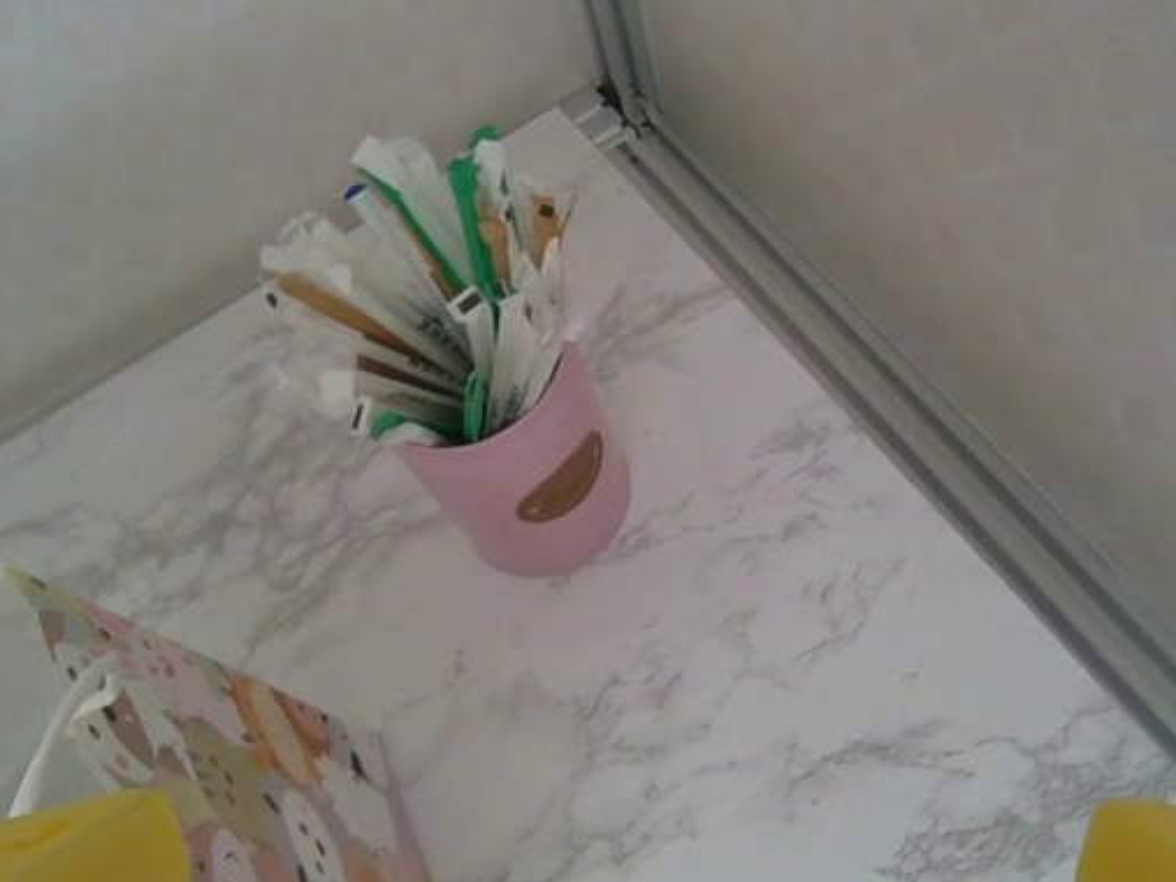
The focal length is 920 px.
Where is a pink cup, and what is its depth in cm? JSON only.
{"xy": [530, 481], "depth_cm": 43.6}
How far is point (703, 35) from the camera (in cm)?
59.6
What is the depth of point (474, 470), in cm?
41.4
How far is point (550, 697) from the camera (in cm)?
50.2
